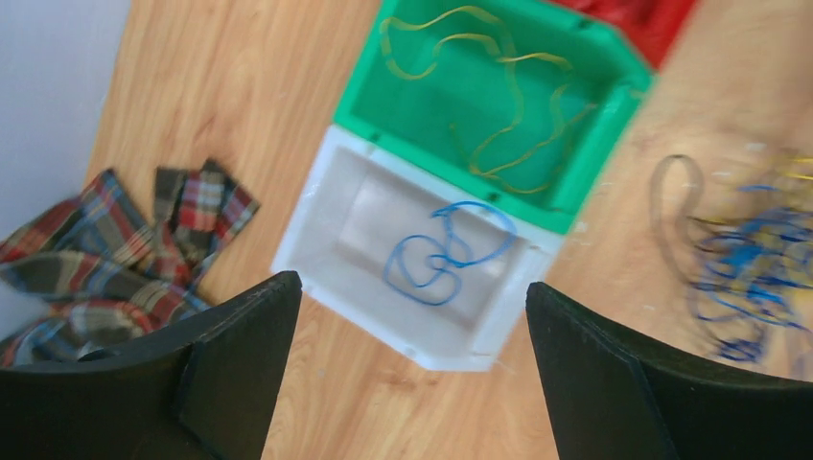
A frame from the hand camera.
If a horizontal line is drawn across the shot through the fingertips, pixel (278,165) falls above it.
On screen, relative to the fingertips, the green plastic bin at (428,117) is higher.
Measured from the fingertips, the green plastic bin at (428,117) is 22.6 cm away.
